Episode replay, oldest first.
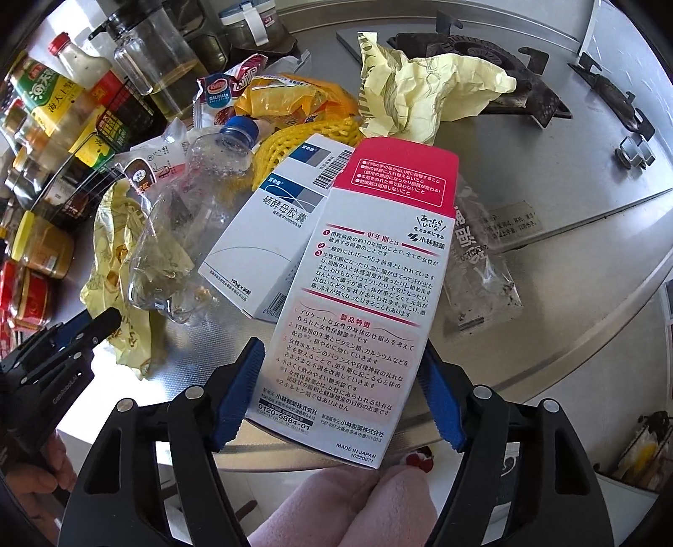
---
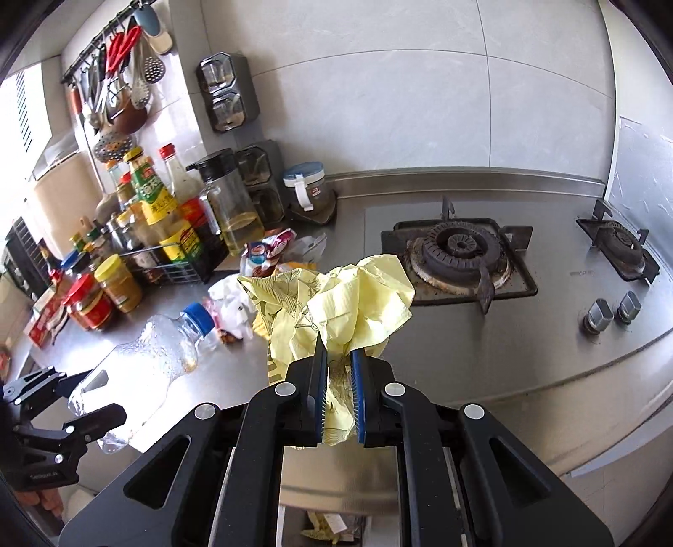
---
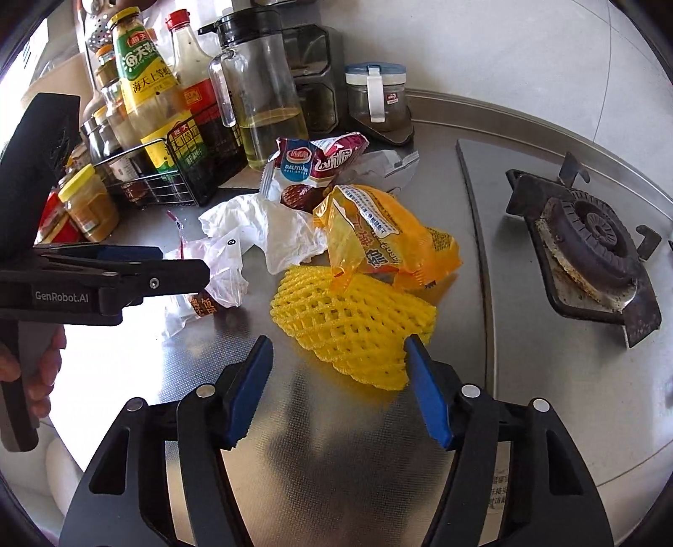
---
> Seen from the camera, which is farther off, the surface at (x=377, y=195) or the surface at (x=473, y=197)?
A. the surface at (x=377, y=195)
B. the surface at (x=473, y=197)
B
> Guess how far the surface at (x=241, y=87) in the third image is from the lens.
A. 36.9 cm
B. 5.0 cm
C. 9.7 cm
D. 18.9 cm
D
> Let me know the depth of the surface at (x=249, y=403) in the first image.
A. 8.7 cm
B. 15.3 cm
A
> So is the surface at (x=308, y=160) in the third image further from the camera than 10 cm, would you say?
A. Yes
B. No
A
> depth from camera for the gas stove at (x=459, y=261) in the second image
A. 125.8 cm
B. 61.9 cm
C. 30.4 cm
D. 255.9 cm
C
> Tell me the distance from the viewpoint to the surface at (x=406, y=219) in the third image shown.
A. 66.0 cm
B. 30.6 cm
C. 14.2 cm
C
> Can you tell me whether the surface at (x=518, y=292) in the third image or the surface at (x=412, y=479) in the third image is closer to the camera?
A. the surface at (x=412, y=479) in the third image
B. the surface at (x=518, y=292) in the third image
A
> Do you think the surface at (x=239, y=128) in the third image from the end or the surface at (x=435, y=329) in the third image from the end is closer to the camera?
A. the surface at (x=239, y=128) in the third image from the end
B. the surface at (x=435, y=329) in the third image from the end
B
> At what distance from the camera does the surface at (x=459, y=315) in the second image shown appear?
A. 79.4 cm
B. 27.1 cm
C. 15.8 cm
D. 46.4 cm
B
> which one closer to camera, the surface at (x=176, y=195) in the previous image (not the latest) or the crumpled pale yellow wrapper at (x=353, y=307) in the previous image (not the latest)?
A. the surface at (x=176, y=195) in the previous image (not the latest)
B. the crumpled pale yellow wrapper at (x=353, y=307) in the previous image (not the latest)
B
